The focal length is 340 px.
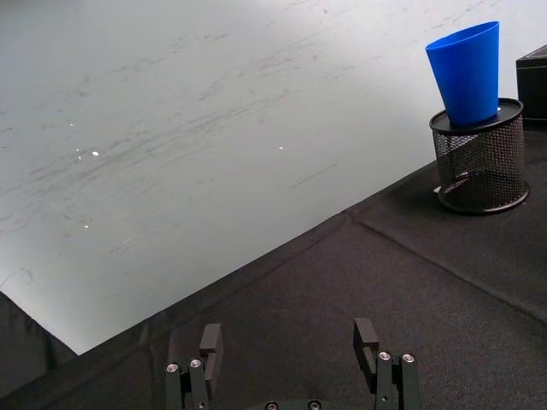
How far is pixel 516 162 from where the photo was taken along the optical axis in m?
0.339

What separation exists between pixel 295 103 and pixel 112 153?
1.173 feet

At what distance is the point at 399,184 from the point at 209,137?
0.360 meters

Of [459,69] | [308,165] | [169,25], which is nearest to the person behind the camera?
[459,69]

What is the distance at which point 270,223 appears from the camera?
74.0cm

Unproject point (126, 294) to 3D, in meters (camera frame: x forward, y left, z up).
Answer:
(0.689, 0.305, -0.195)

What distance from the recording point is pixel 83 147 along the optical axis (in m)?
0.585

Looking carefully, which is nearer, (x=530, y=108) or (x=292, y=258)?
(x=292, y=258)

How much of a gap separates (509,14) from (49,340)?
1147mm

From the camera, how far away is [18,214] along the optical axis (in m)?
0.586

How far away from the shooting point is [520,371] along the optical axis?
0.210m

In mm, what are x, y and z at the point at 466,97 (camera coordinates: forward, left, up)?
(325, -186, 99)

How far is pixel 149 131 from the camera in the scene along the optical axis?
0.610 meters

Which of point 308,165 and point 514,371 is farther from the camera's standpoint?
point 308,165

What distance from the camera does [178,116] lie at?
61.7 centimetres

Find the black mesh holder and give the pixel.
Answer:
[480,166]

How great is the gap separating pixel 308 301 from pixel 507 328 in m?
0.166

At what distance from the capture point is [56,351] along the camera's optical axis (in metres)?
0.563
